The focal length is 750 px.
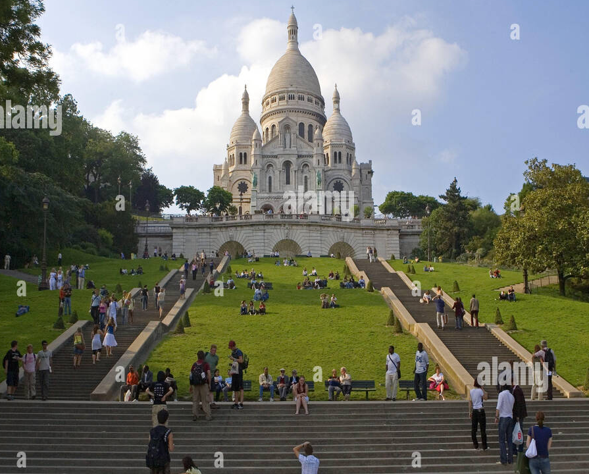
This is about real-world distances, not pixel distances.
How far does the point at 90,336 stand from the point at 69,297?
11.9 feet

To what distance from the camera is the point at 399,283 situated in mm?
41188

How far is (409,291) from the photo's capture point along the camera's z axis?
38121mm

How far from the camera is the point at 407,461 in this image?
14.5 m

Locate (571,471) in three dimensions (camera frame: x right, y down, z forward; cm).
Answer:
(512, 433, 1369)

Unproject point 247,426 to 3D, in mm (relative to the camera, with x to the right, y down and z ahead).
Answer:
(-990, 4038, 15984)

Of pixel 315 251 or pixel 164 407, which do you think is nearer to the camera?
pixel 164 407

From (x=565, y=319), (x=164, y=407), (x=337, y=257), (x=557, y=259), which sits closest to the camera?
(x=164, y=407)

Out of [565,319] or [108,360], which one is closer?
[108,360]

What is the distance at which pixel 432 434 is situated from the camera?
15.7m

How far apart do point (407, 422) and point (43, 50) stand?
13671 mm

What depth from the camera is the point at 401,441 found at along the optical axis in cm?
1537

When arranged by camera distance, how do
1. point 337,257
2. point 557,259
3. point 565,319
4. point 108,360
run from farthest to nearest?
point 337,257 → point 557,259 → point 565,319 → point 108,360

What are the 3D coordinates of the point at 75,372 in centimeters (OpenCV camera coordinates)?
(-636, 395, 2200)

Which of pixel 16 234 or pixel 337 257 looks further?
pixel 337 257

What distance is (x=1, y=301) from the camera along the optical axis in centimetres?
3319

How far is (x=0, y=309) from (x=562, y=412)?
23.0 meters

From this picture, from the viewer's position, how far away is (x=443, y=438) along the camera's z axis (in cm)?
1538

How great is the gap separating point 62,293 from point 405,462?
60.0 ft

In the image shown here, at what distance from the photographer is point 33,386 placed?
19.1 metres

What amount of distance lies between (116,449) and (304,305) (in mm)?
19868

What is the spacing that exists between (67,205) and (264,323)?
2400 centimetres

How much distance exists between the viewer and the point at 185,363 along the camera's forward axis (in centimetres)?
2375
